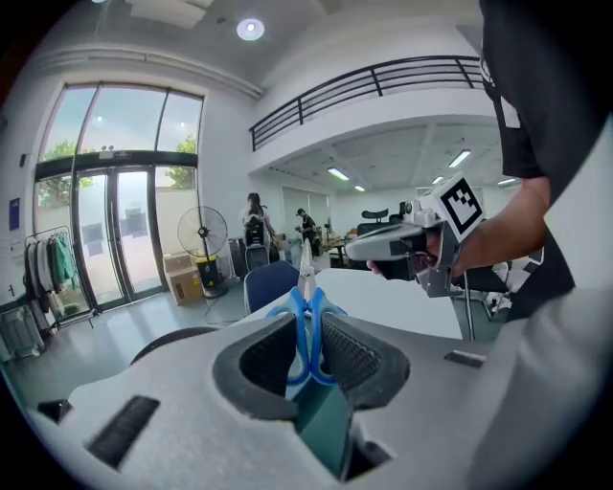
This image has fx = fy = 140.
> Report the depth difference of pixel <200, 159> with respect to pixel <227, 300>.
A: 1.85 m B: 0.87 m C: 0.41 m D: 3.95 m
C
> Find the real distance, not the image one, between pixel <227, 300> and pixel <346, 202>.
A: 9.00 m B: 5.85 m C: 3.80 m D: 13.86 m
B
> the depth at pixel <202, 290>?
A: 2.11 m B: 1.09 m C: 7.99 m D: 4.11 m
A
